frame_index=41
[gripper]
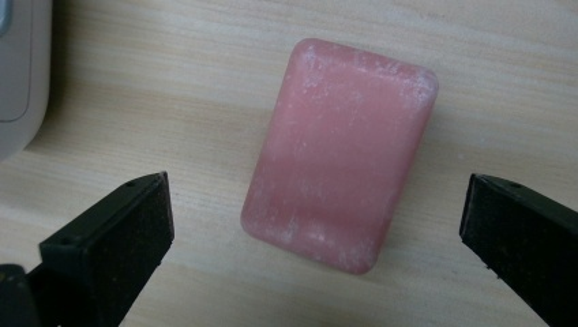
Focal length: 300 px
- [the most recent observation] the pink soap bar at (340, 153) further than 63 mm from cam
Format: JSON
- {"answer": true}
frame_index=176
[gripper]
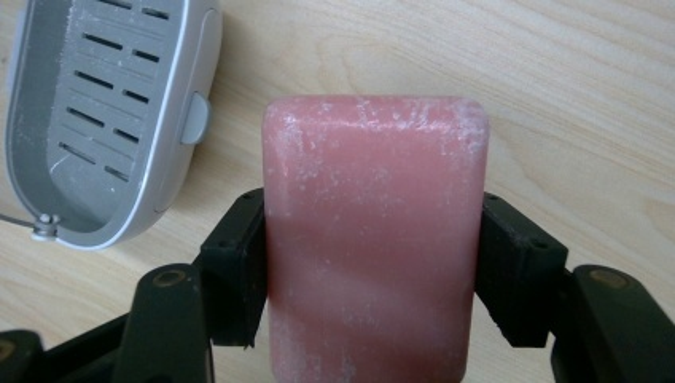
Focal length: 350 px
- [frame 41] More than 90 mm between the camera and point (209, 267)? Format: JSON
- {"answer": true}
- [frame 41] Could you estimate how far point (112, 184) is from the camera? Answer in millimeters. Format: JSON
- {"answer_mm": 151}
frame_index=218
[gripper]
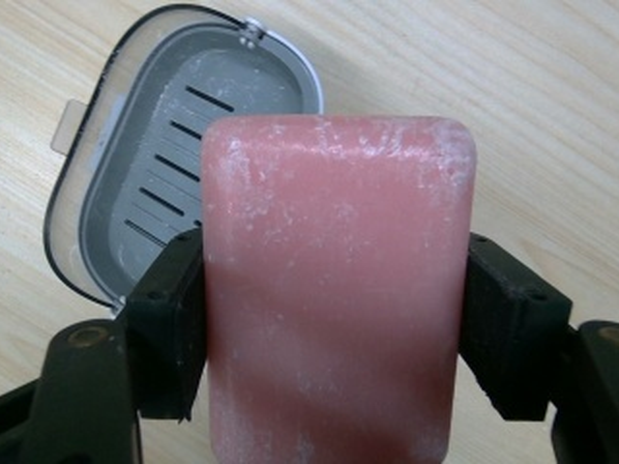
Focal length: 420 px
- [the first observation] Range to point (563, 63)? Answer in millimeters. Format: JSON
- {"answer_mm": 114}
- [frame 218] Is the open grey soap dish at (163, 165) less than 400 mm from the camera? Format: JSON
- {"answer": true}
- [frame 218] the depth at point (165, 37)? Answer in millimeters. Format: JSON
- {"answer_mm": 169}
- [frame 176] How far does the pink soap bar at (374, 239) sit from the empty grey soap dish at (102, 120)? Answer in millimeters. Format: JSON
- {"answer_mm": 135}
